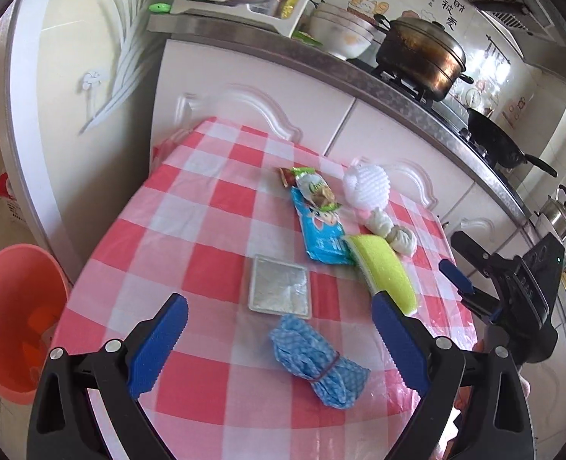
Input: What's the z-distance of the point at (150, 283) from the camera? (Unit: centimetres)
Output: Somewhere near 18.4 centimetres.
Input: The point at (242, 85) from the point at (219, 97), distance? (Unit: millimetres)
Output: Approximately 54 millimetres.
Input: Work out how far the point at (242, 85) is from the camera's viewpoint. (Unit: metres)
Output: Its depth is about 0.383 metres.
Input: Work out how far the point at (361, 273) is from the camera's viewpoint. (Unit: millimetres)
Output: Depth: 290 millimetres.
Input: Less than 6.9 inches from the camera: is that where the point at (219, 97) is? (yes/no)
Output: no
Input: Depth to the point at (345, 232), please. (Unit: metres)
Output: It's 0.332 metres away.
